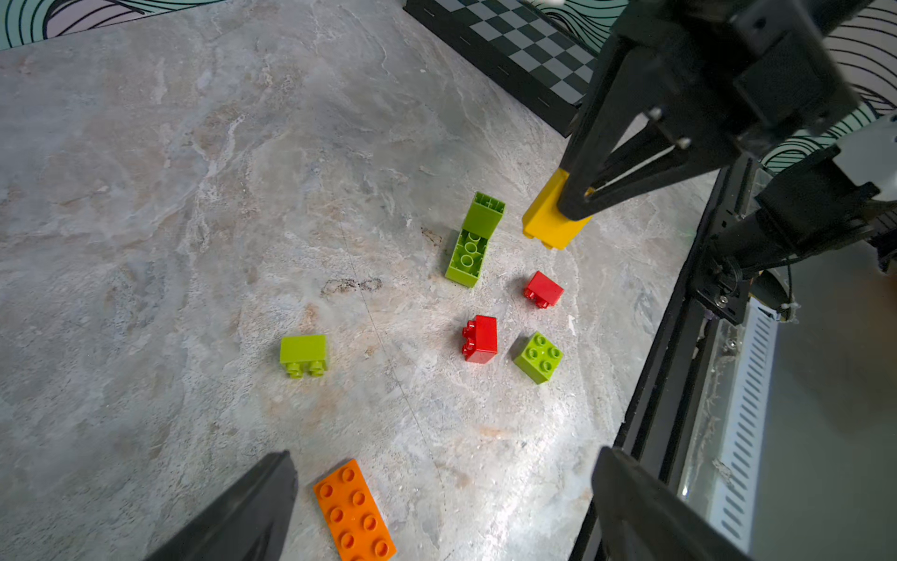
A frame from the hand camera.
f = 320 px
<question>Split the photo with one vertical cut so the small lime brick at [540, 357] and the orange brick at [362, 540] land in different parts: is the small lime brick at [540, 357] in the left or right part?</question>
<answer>Right.</answer>
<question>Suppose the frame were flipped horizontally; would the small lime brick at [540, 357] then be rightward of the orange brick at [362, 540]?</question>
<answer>No.</answer>
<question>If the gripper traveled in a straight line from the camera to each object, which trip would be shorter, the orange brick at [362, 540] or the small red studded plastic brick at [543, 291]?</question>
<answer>The orange brick.</answer>
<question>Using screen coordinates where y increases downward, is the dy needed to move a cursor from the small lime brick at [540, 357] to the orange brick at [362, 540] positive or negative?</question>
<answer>Positive.</answer>
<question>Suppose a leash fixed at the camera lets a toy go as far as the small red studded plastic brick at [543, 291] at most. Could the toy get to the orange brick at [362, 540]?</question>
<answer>Yes.</answer>
